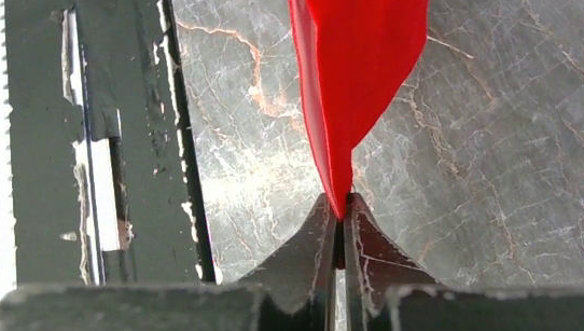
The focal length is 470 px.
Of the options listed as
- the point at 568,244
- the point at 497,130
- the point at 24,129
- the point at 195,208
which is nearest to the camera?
the point at 568,244

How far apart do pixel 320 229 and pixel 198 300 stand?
75 mm

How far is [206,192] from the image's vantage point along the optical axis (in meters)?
0.279

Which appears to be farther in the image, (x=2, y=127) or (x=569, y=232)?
(x=2, y=127)

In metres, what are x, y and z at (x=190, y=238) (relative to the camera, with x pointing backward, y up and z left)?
(-0.275, -0.041, 0.057)

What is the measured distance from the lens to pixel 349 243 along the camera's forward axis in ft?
0.347

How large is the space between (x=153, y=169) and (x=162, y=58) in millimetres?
73

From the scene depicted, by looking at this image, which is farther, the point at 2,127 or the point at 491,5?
the point at 2,127

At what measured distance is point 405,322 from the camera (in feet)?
0.115

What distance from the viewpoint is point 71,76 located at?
31.9cm

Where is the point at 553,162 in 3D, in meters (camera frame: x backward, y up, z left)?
(-0.228, 0.002, -0.136)

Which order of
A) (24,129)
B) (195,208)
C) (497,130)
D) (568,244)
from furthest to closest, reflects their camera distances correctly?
(24,129)
(195,208)
(497,130)
(568,244)

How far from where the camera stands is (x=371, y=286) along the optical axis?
75mm

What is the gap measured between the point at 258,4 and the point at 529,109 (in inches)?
6.95

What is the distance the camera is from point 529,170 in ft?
0.757

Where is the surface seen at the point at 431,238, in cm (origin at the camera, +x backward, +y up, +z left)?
(-23.8, -3.8, -7.3)

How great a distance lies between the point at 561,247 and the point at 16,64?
356 millimetres

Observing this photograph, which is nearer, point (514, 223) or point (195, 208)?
point (514, 223)

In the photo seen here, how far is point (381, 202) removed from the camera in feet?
0.818

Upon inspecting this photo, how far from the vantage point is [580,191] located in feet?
0.728

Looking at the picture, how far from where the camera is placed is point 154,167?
291mm

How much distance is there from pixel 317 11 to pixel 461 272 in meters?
0.184

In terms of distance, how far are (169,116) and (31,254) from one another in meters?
0.115
